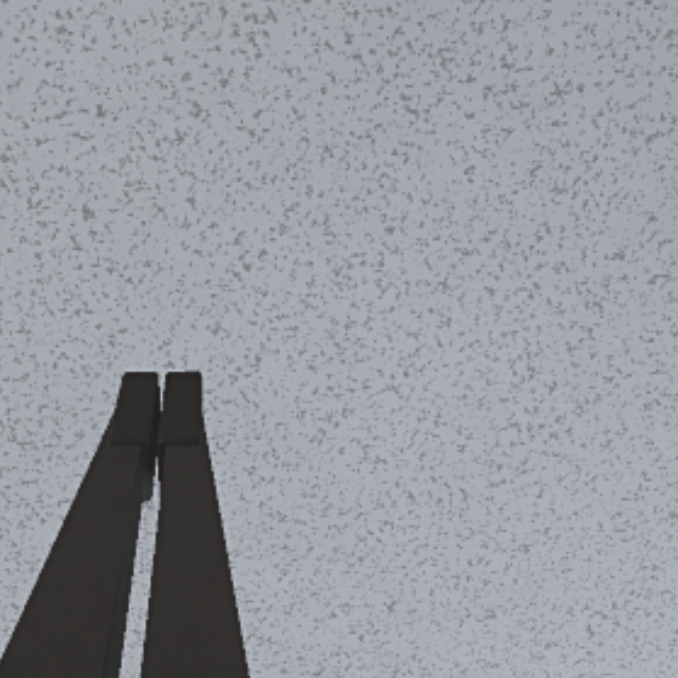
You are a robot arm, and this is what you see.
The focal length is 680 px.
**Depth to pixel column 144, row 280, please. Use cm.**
About 30.5 cm

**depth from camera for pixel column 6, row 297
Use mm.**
About 297 mm

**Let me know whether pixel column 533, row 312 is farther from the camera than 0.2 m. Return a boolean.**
True

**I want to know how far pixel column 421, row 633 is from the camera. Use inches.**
About 17.3 in

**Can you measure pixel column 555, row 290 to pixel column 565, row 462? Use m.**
About 0.100 m

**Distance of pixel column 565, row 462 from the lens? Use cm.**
About 39.8 cm

